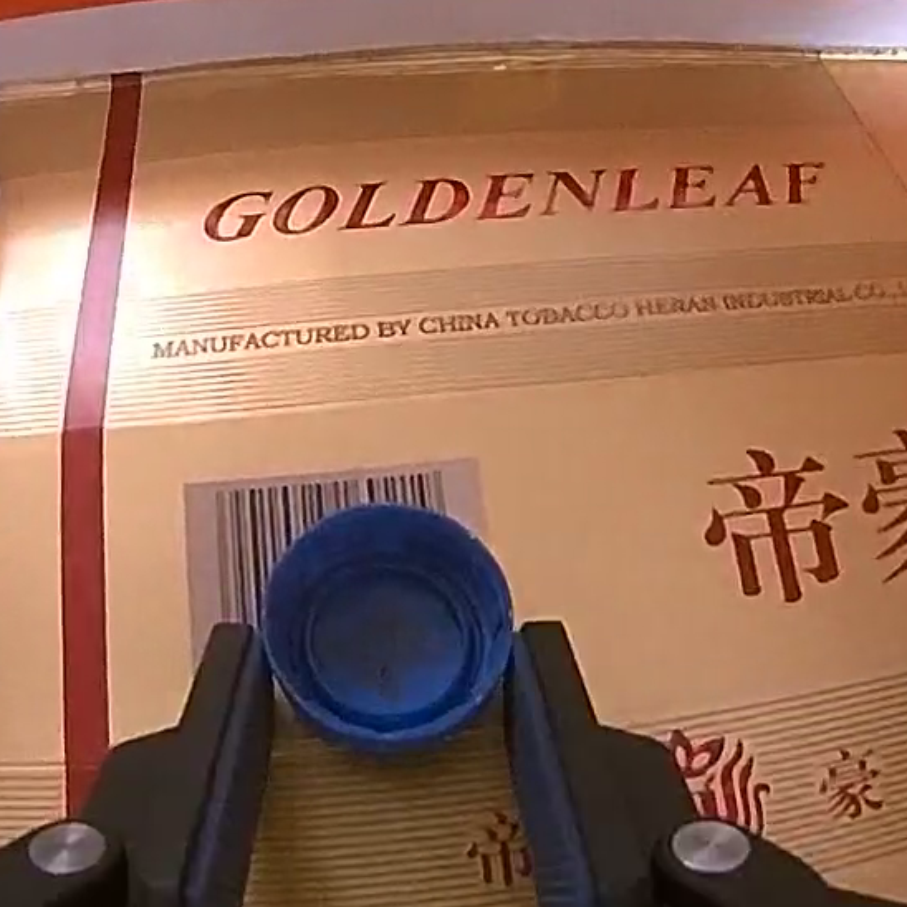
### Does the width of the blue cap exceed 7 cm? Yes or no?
No

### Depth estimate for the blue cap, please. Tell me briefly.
Looking through the camera, the blue cap is about 11.9 cm away.

